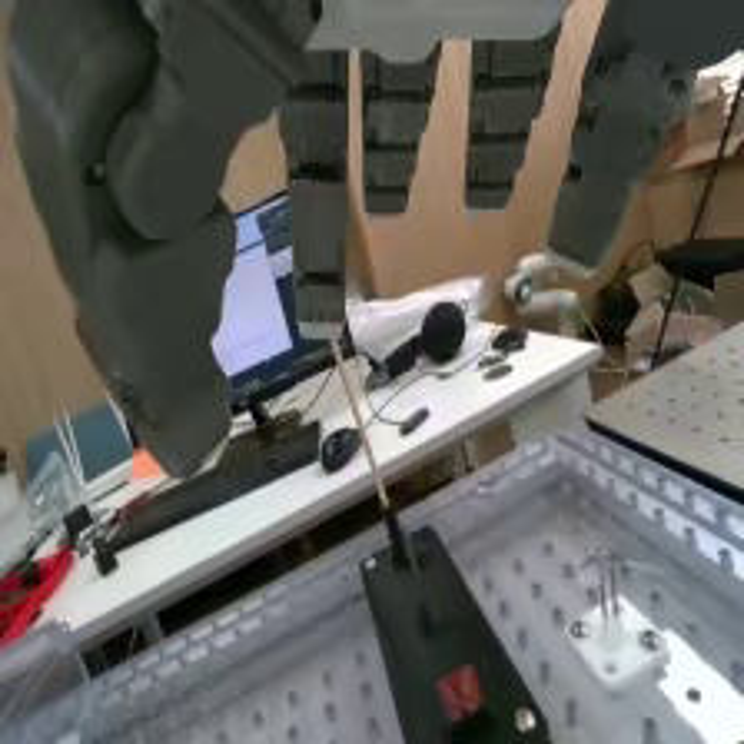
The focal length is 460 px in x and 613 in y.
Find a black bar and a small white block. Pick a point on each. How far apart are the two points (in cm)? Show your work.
Black bar: at (436, 639), depth ~ 29.1 cm
Small white block: at (619, 646), depth ~ 24.0 cm
Difference across the image ~ 9.3 cm
Depth difference = 29.1 - 24.0 = 5.1 cm
Distance = sqrt(difference across the image**2 + depth difference**2) = sqrt(9.3**2 + 5.1**2) = 10.6 cm
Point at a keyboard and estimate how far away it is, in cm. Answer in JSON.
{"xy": [217, 493], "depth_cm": 87.2}
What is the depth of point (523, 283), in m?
2.617
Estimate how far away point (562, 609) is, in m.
0.282
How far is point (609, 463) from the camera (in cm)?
38.9
